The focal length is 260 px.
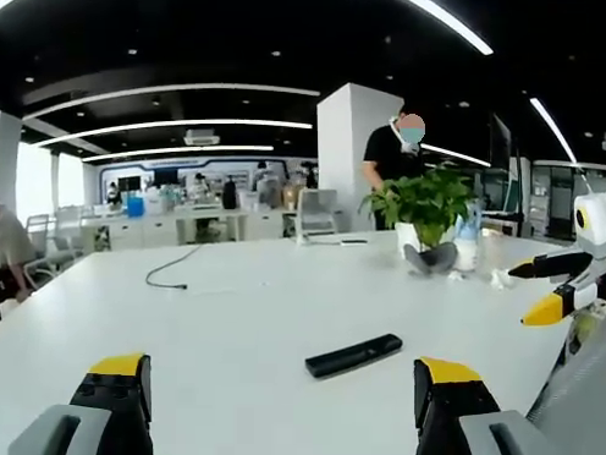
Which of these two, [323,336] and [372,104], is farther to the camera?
[372,104]

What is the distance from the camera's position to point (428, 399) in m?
0.071

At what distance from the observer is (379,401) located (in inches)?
9.45

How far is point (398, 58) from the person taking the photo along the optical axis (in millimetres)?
2185

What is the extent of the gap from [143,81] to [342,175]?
2.687m

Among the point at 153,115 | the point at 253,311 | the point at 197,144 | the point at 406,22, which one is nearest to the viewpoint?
the point at 253,311

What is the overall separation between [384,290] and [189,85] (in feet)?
10.517

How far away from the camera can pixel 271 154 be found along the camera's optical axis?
15.932 ft

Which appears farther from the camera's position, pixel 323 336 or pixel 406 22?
pixel 406 22

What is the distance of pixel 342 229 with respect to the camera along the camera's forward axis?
116.41 inches

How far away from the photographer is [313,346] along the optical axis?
1.200ft

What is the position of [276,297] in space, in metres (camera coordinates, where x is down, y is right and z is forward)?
(0.154, -0.056, 0.550)

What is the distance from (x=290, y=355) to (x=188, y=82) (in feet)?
10.627

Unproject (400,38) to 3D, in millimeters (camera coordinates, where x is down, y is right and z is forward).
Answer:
(-1776, 946, 1844)

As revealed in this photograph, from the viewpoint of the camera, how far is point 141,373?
0.076 m

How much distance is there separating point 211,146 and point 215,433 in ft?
16.486

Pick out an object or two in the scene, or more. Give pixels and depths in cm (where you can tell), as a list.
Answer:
- black shirt (395, 151)
- potted plant (420, 207): 71.5 cm
- black remote control (352, 356): 32.1 cm
- black cable (150, 283)
- white tabletop (249, 318): 45.4 cm

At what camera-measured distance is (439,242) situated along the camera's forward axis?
715 mm
